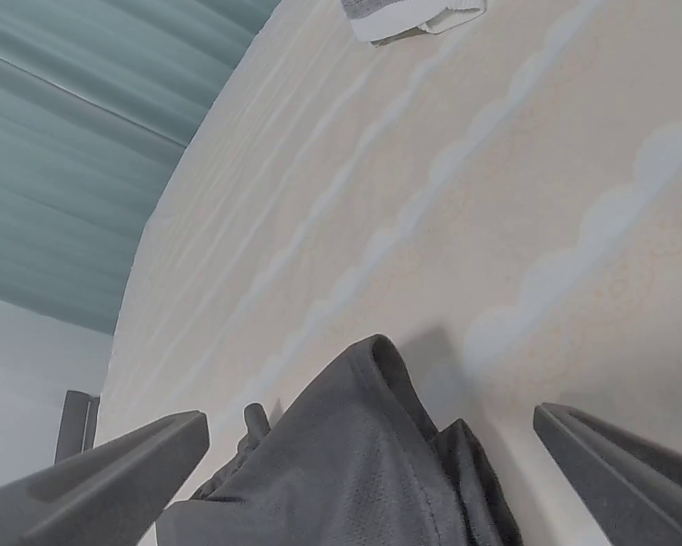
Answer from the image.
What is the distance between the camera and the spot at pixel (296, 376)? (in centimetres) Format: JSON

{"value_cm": 20.6}

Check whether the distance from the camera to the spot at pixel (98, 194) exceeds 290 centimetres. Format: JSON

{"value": false}

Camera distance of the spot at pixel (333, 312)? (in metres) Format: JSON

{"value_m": 0.197}

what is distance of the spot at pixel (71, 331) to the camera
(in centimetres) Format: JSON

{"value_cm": 216.1}

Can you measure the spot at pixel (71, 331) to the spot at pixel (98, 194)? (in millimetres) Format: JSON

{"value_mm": 1187}

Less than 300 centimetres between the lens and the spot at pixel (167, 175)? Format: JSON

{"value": true}

